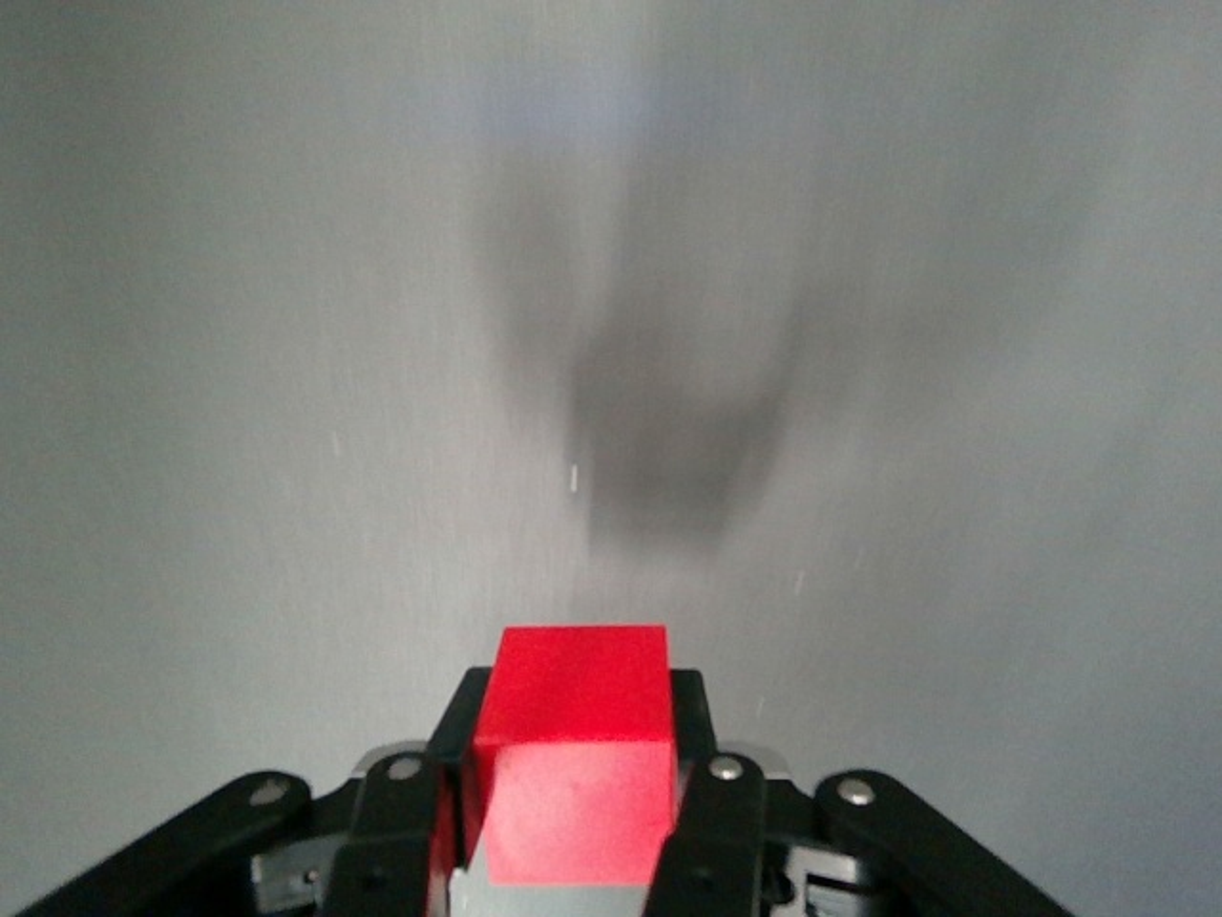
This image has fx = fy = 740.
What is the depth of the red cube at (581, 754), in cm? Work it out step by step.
Physical size ≈ 3.3 cm
Endpoints: (476, 754), (674, 754)
Apparent size = 674 − 476 = 198 px
Distance = focal length × physical size ÷ apparent size = 740 × 3.3 ÷ 198 = 12.3 cm
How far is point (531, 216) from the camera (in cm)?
17.7
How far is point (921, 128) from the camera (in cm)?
16.8
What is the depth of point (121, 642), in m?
0.22
